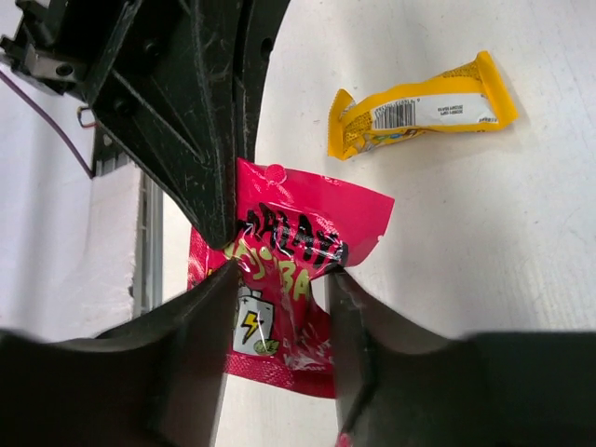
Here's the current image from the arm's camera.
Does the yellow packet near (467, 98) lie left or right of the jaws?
right
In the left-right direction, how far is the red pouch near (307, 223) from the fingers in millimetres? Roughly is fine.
I'd say 10mm right.
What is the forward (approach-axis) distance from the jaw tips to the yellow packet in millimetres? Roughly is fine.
140mm in the pointing direction.
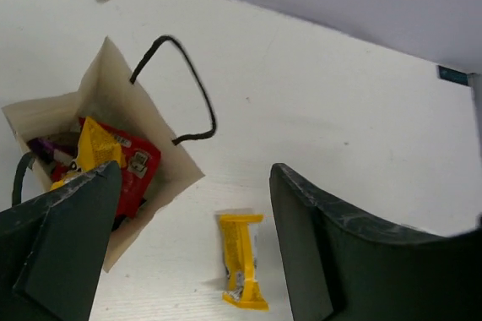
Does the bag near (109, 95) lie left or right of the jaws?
left
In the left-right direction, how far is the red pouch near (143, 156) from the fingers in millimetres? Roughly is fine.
I'd say 53mm left.
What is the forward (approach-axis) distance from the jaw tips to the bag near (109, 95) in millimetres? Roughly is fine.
129mm in the pointing direction.
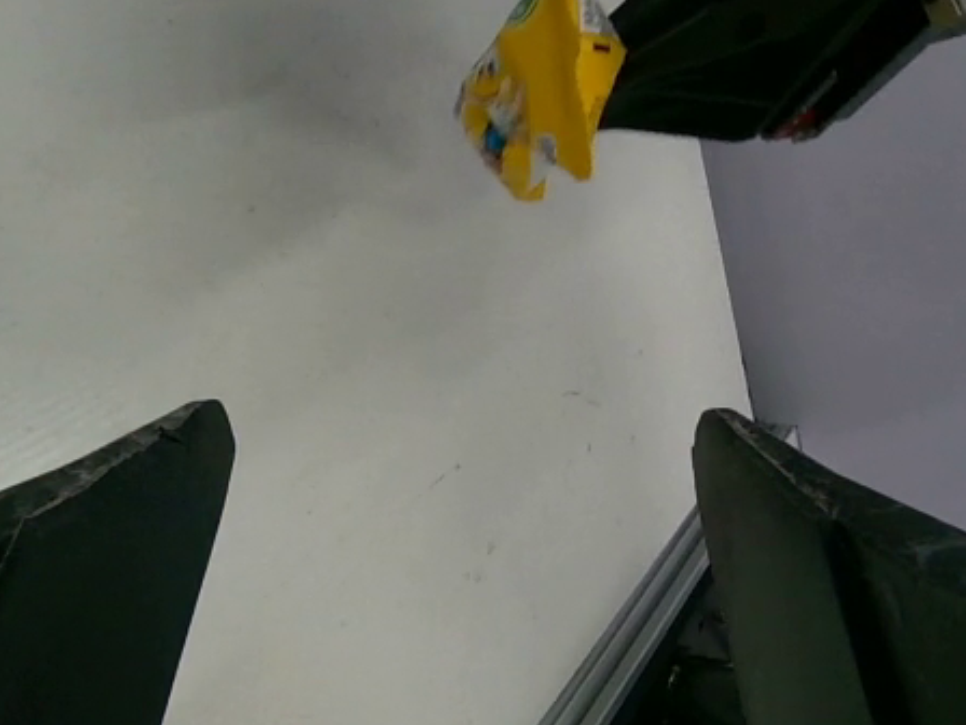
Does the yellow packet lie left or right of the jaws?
right
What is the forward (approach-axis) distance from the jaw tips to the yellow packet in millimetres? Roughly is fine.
117mm in the pointing direction.
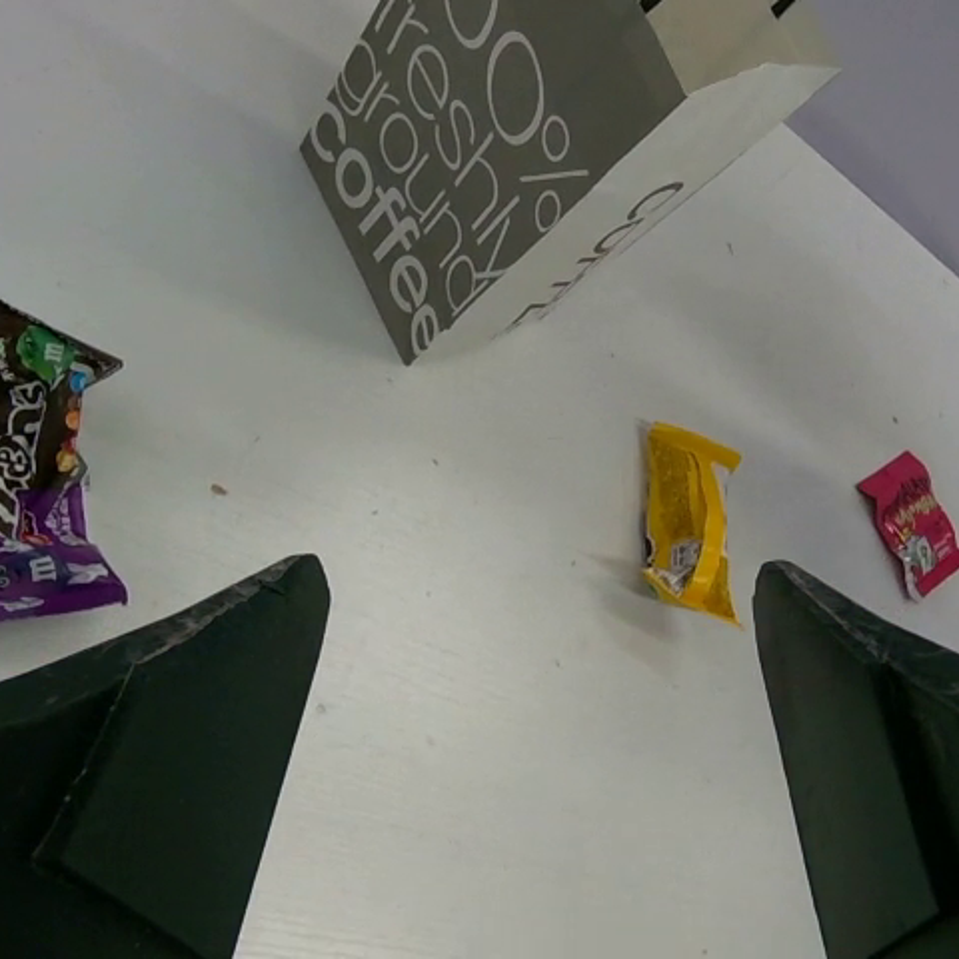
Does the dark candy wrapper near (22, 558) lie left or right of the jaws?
left
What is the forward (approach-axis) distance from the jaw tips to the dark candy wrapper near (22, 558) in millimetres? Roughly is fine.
69mm in the pointing direction.
